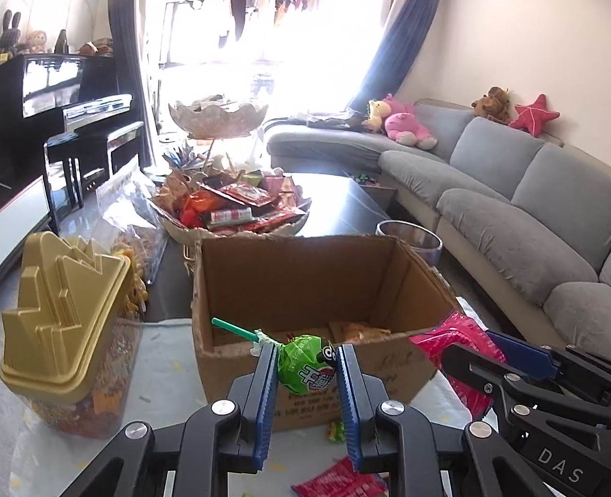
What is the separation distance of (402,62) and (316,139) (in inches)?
58.29

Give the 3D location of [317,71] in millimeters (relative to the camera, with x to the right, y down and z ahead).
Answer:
(167, -2491, 3568)

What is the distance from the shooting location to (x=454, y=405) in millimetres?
304

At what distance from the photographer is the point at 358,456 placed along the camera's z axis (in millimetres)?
60

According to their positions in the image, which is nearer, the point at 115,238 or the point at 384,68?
the point at 115,238

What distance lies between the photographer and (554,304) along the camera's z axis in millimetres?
665

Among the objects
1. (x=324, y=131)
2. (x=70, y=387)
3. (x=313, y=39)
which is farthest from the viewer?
(x=313, y=39)

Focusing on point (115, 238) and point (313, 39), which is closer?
point (115, 238)

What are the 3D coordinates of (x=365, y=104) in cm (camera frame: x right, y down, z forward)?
(54.9, -134.7, 245.8)

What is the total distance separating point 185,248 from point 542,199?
164.3 cm

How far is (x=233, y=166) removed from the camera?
1.967 ft

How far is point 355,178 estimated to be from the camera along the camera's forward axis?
1.87 meters

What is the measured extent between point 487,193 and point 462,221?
1.619ft

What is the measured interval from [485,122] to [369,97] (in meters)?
1.14

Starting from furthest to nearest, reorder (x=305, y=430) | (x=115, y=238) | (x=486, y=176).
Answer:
(x=486, y=176)
(x=115, y=238)
(x=305, y=430)

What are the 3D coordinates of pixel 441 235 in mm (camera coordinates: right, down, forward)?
(649, -74, 1295)

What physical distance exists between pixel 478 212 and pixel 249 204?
0.95m

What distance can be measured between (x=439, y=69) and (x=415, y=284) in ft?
9.68

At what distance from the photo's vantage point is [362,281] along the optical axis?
1.197 ft

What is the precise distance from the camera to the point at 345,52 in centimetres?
295.3

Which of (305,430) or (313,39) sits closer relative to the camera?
(305,430)

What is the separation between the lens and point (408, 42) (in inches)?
85.07

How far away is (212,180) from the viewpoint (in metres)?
0.55
